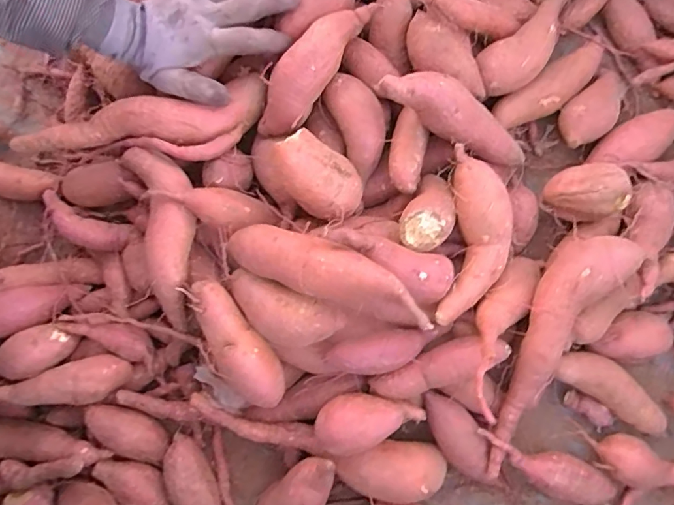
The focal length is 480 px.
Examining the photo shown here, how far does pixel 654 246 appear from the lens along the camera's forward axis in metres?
0.42

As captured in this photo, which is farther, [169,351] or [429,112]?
[169,351]

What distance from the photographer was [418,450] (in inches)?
17.03

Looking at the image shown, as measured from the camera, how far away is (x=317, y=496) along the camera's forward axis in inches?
16.32

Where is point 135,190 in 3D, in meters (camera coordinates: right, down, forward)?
(-0.187, -0.059, 0.448)

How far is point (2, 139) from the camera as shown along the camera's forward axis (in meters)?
0.53

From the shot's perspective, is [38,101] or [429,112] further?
[38,101]

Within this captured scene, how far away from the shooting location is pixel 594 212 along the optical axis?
1.410 ft

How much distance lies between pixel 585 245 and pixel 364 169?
206 mm

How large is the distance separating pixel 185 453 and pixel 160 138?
0.28 m

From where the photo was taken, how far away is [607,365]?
0.43m

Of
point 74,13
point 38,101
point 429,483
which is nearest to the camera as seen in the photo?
point 74,13

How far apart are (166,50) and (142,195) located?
0.436ft

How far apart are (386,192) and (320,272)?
5.27 inches

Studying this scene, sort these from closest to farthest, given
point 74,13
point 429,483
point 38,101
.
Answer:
point 74,13, point 429,483, point 38,101

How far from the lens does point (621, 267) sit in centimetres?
38.5

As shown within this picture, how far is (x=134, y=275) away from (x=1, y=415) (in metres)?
0.18

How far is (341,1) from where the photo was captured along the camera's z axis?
1.396 ft

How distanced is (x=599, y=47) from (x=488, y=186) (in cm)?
22.7

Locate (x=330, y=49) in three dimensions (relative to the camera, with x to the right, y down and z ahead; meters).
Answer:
(-0.005, -0.177, 0.404)

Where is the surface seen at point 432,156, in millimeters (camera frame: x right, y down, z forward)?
(97, -99, 482)

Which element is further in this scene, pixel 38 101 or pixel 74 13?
pixel 38 101

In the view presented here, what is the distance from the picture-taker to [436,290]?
0.40 meters
